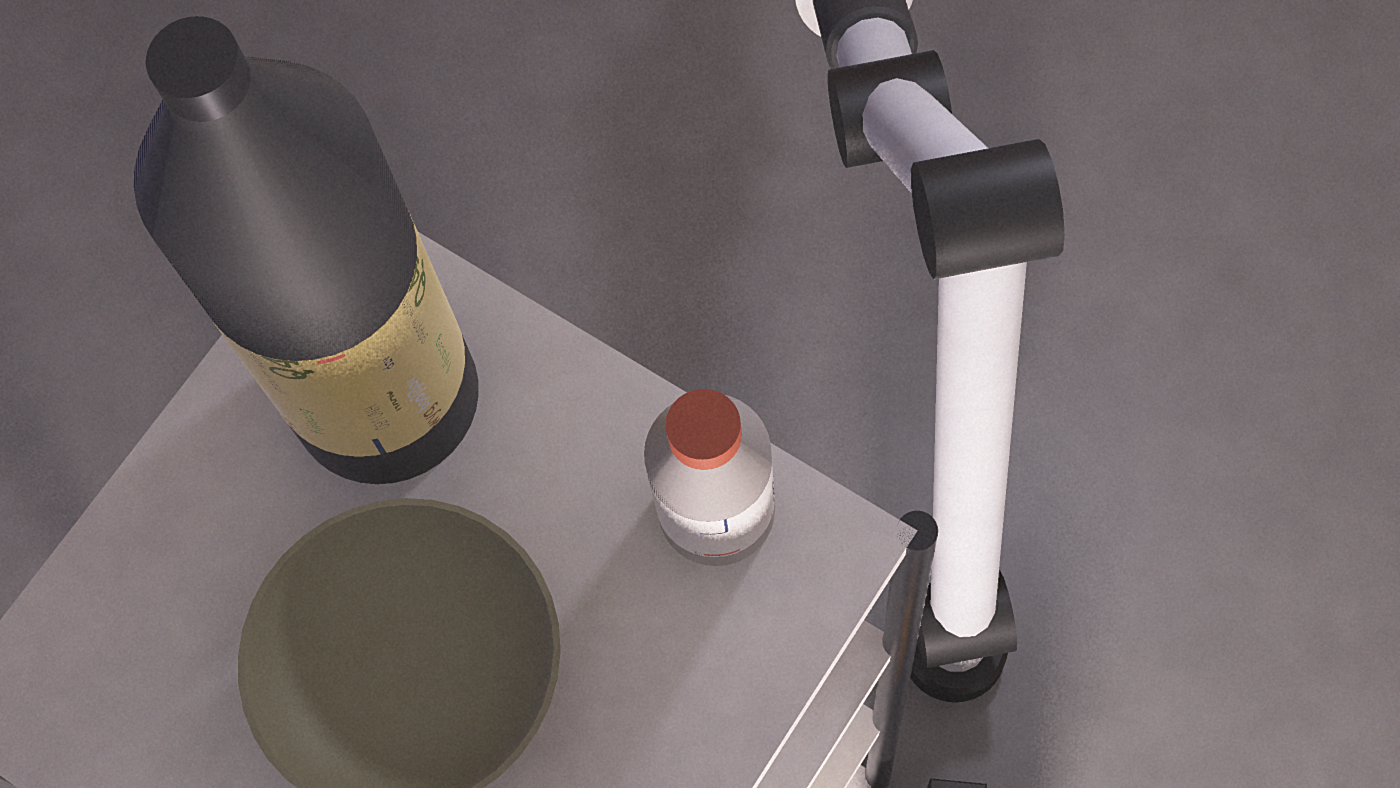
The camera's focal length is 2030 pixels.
**is the camera less than 2.6 ft away from point <954, 683>**
No

**How distant is the bottle at <711, 477> from the bowl at <399, 651> in feet?**
Approximately 0.6 ft

**So how far away from us is the bottle at <711, 477> in this picture in feet?**
Approximately 2.7 ft

**If you measured from the camera, would the bowl at <399, 651> or point <1171, 339> be closer?**
The bowl at <399, 651>

**From where this photo was taken, how far away is point <34, 269> in feet?**
Approximately 5.6 ft

**Would you say point <975, 673> or point <280, 615> is farther from the camera?**
Point <975, 673>

**Is point <385, 139> less than 4.4 ft out from the lens?**
No

**If I drew a straight line from point <34, 269> to point <1171, 339>, how long would it be in feet?**
Approximately 3.1 ft

